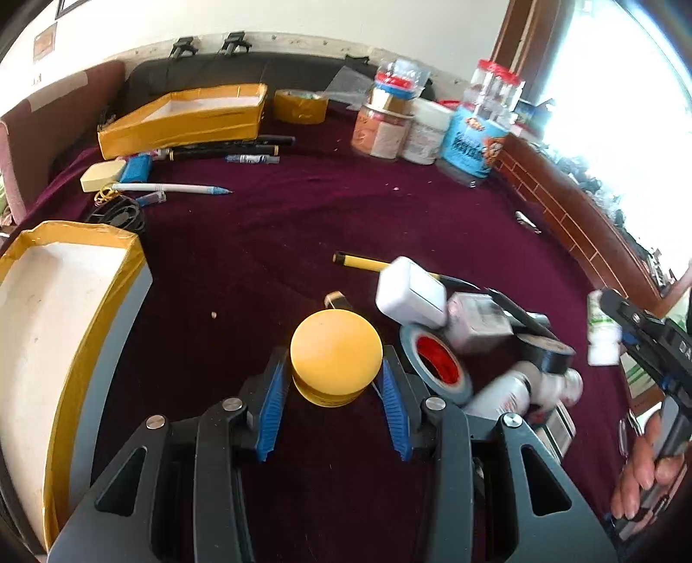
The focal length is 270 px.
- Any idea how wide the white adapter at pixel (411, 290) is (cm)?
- My estimate is 5.8 cm.
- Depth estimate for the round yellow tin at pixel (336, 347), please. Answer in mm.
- About 107 mm from the camera.
